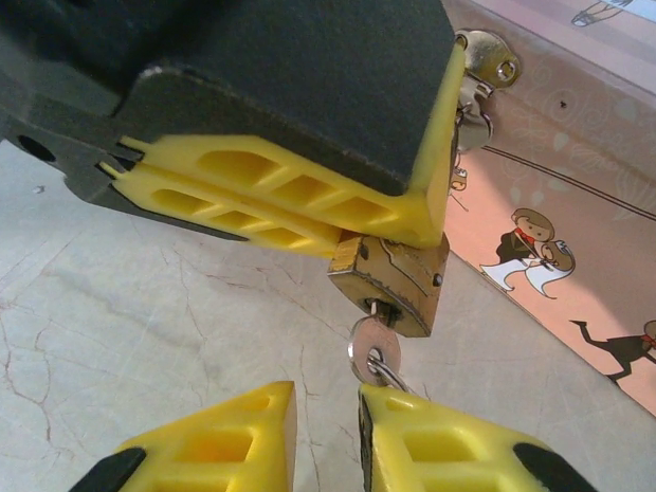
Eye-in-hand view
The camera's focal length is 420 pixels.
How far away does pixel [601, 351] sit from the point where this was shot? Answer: About 5.5 inches.
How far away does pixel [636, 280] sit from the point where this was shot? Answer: About 4.7 inches.
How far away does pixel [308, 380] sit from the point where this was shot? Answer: About 5.3 inches.
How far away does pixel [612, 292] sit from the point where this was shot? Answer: About 5.0 inches.
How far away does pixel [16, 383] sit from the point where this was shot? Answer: About 4.9 inches.
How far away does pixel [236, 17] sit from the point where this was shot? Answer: About 1.6 inches.
